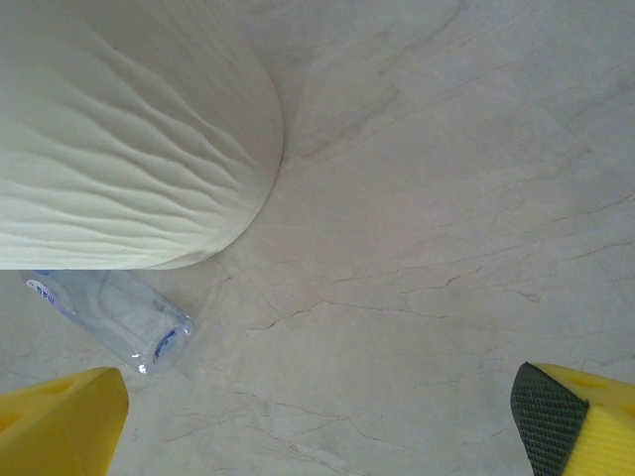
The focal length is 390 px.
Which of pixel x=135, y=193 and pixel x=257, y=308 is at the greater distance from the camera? pixel x=257, y=308
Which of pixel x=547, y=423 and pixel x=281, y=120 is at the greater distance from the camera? pixel x=281, y=120
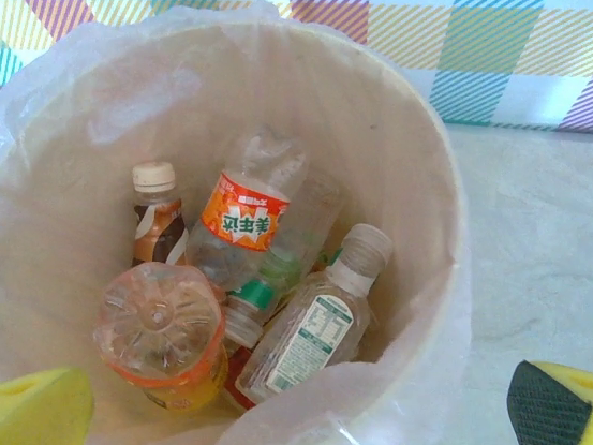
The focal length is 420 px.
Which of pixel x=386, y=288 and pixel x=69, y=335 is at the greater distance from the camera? pixel x=386, y=288
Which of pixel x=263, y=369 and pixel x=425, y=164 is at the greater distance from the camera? pixel x=263, y=369
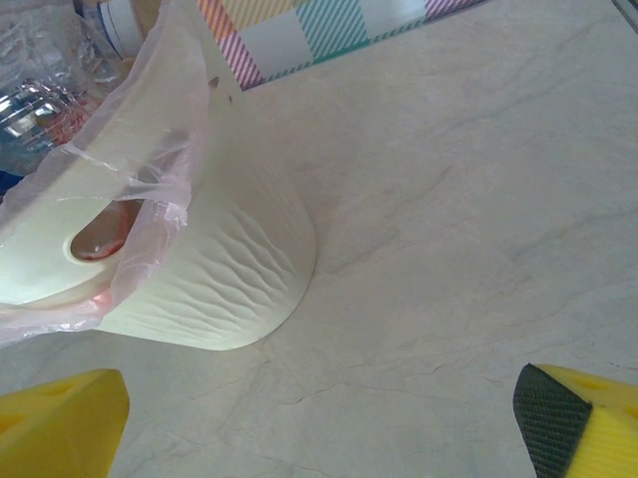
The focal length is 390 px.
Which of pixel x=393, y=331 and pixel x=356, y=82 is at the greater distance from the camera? pixel x=356, y=82
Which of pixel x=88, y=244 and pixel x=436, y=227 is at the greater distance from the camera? pixel x=436, y=227
